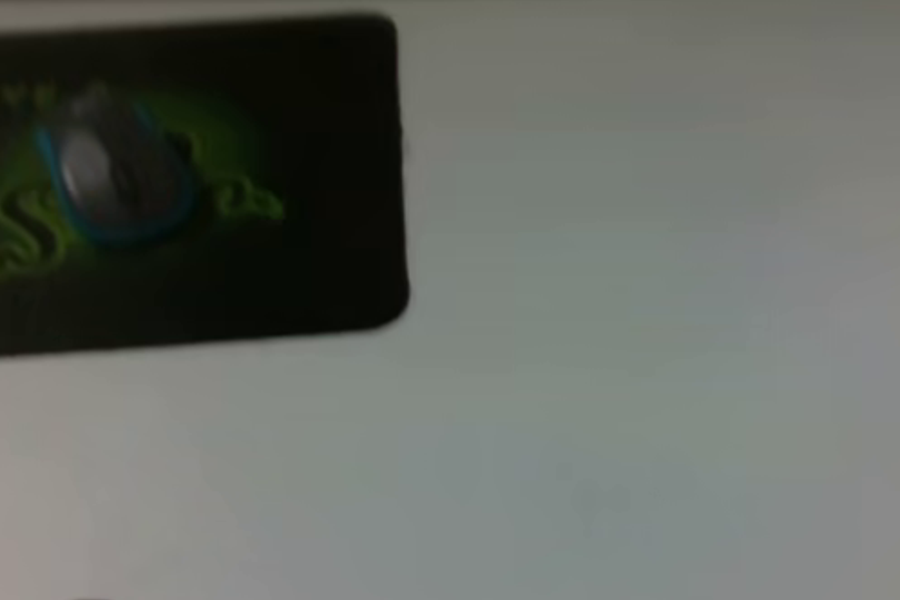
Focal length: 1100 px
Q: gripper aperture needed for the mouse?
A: 6.0 cm.
